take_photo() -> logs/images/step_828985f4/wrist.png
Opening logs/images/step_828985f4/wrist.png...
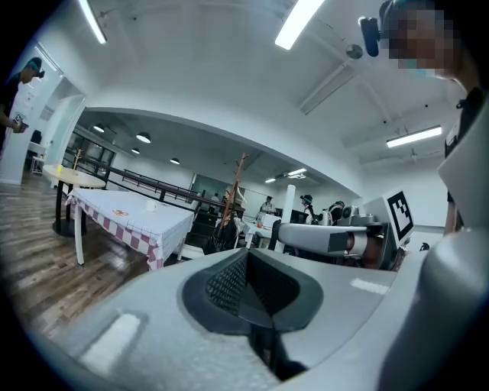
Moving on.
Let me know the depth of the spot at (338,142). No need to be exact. 2.4 meters
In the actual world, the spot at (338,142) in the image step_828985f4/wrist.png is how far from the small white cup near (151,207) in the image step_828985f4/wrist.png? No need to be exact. 3.9 meters
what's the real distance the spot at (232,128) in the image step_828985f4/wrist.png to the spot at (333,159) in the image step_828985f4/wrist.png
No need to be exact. 2.4 meters
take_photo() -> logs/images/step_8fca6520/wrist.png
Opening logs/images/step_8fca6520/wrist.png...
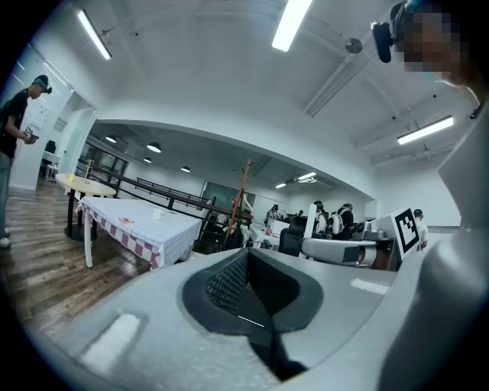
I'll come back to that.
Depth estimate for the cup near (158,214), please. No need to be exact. 0.9 meters
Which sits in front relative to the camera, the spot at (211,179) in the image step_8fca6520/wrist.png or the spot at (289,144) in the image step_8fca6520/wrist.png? the spot at (289,144) in the image step_8fca6520/wrist.png
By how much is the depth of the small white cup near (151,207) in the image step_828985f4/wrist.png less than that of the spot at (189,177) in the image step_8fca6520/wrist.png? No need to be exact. 5.2 meters
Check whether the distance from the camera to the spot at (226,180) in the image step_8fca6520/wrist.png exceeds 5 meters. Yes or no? yes
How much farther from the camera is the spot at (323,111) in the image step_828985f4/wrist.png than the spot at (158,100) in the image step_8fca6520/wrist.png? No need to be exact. 0.4 meters
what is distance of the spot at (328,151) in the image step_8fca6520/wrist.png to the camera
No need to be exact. 2.1 meters
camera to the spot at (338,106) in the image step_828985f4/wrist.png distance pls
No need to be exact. 1.7 meters
